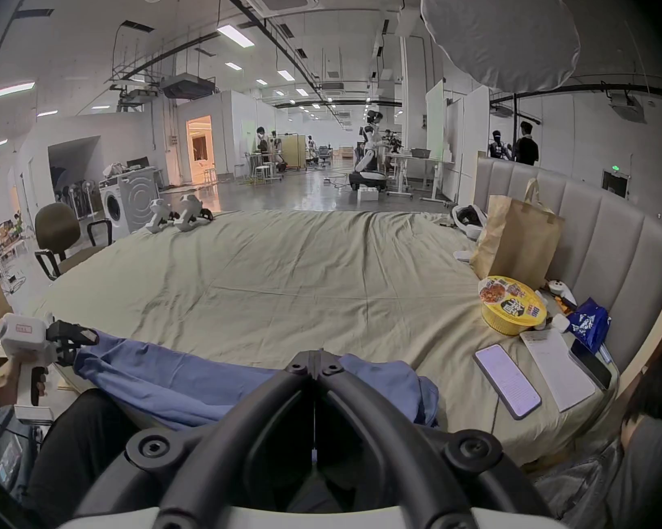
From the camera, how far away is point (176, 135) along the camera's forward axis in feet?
18.89

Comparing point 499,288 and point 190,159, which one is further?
point 190,159

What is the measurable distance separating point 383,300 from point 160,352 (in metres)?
0.49

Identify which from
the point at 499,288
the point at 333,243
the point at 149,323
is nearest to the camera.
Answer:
the point at 149,323

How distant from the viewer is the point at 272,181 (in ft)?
18.22

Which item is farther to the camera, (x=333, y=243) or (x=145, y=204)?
(x=145, y=204)

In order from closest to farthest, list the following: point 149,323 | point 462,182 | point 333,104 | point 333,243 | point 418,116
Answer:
point 149,323, point 333,243, point 462,182, point 418,116, point 333,104

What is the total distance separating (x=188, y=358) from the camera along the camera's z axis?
34.5cm

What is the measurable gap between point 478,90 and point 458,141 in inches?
42.79

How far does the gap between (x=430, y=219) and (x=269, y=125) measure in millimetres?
7262

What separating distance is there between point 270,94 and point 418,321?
8.15 metres

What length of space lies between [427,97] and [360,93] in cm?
348.3

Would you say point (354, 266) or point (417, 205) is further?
point (417, 205)

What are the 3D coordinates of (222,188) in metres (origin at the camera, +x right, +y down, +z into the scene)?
(-2.726, -1.933, 5.203)

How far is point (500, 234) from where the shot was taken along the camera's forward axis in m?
0.49

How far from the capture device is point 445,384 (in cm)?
31.8

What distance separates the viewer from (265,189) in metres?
4.60

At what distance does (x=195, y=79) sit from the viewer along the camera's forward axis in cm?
441.9

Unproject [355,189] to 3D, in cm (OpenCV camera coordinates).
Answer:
(47.9, -142.2, 423.4)

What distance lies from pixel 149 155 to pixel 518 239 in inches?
347.93

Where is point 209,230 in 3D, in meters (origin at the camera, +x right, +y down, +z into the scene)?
(-0.559, -0.155, 0.961)

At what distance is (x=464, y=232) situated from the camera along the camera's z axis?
0.90 m

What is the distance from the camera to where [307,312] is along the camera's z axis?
48.4cm
